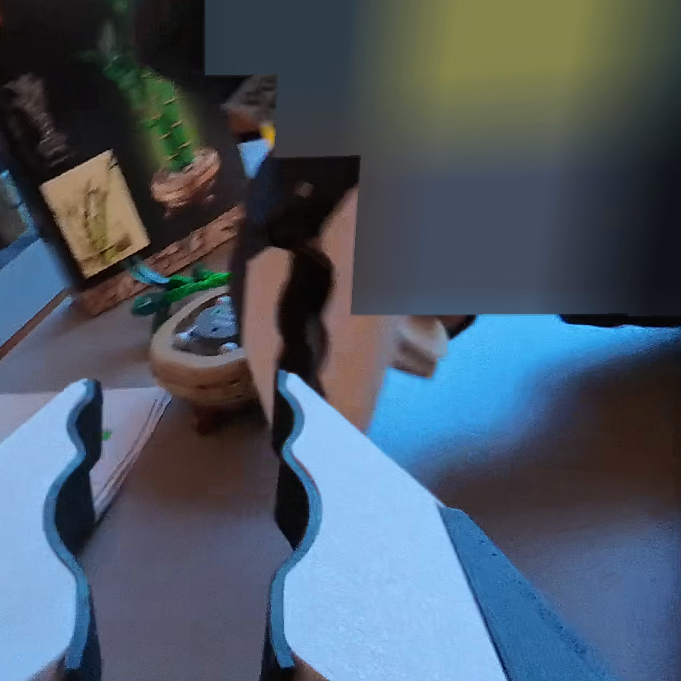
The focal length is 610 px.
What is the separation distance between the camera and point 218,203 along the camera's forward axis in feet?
1.908

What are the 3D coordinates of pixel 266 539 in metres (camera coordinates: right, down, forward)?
(-0.037, 0.098, 0.290)

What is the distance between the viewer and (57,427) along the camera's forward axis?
4.03 inches

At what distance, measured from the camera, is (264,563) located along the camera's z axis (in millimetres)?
277

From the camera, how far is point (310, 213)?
10.25 inches

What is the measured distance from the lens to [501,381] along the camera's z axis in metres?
0.359

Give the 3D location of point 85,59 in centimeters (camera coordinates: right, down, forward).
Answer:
(-19.9, -21.2, 47.5)

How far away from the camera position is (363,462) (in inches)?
4.16

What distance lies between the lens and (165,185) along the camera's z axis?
54.3cm

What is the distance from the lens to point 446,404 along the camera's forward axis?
0.351 meters

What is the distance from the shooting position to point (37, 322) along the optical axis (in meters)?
0.561
